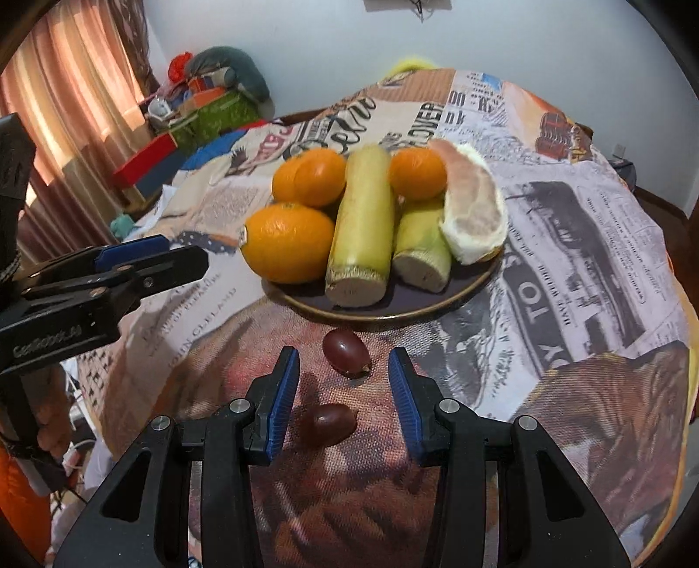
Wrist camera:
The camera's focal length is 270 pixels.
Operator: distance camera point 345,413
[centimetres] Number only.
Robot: 11.5
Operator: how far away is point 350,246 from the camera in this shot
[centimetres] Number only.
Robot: 14.1
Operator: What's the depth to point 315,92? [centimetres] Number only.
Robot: 124.4
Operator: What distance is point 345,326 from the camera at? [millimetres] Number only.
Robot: 156
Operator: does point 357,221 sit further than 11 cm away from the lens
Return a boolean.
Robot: true
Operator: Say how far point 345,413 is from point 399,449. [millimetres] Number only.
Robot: 31
